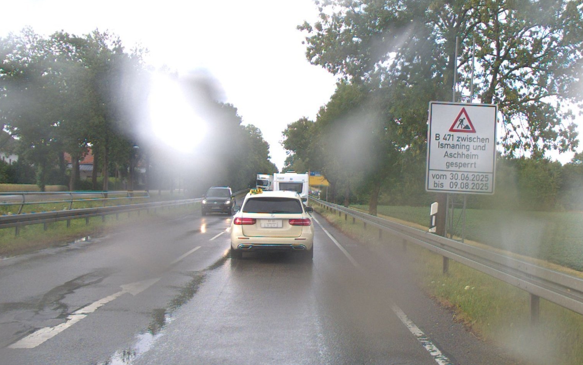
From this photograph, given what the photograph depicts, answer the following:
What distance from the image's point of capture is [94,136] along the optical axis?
4703cm

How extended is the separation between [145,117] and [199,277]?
2007 inches

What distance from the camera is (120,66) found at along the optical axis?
51671 millimetres

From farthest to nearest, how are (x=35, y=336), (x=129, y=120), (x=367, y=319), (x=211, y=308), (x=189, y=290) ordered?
(x=129, y=120)
(x=189, y=290)
(x=211, y=308)
(x=367, y=319)
(x=35, y=336)

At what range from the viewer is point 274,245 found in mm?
12814

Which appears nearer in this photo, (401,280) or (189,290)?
(189,290)

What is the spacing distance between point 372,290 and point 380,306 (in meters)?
1.26

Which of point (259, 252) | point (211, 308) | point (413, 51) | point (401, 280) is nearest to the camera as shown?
point (211, 308)

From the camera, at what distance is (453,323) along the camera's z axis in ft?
23.4

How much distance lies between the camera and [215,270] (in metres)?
11.8

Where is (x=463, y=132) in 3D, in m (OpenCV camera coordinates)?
(4.98, -1.39, 17.81)

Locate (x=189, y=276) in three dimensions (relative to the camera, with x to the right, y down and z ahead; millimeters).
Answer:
(-1782, 1562, 10890)

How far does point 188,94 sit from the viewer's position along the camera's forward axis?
2510 inches

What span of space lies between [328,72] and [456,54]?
6.64 meters

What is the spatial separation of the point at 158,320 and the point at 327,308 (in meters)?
2.22

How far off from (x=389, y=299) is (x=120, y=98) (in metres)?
43.9

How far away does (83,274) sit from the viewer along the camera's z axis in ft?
35.7

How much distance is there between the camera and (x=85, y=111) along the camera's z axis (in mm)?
50012

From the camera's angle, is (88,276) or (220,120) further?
(220,120)

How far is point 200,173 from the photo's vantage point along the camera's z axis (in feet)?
238

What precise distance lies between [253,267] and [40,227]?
10.9m

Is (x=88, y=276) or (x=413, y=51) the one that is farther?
(x=413, y=51)

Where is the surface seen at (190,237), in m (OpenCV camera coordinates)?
(-3.17, 1.65, 19.66)
